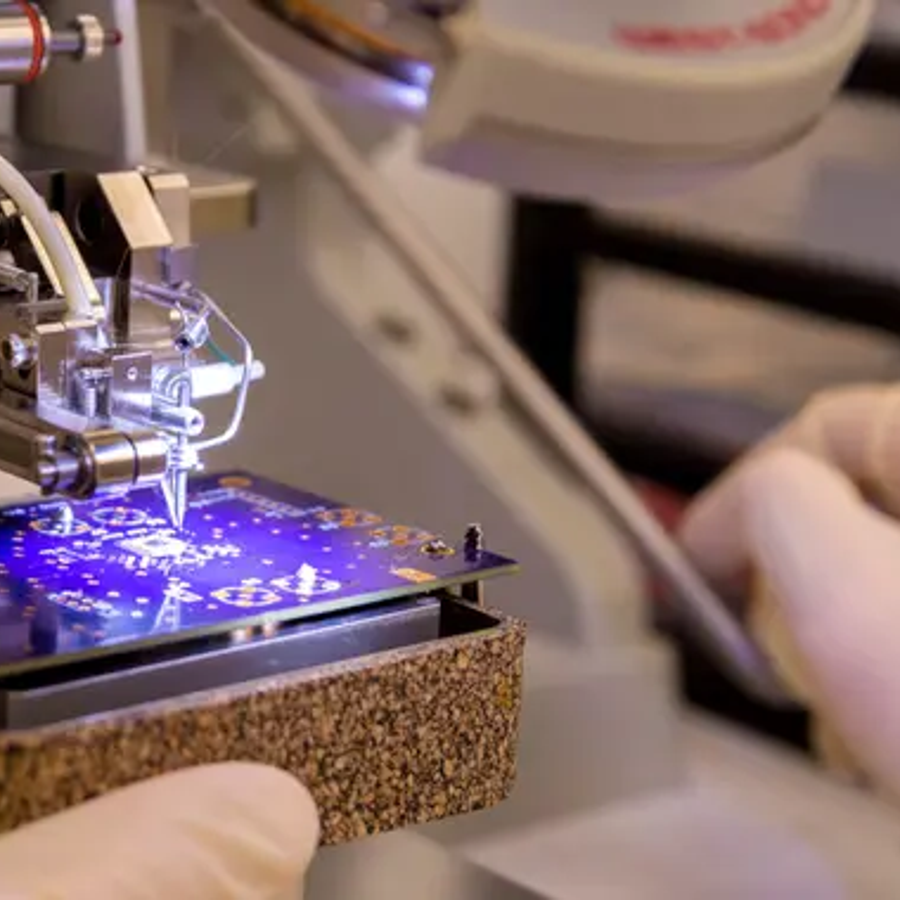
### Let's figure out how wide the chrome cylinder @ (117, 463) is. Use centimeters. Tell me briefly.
About 0.9 cm.

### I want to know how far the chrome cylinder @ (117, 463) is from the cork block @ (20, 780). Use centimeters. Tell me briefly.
Approximately 5.5 cm.

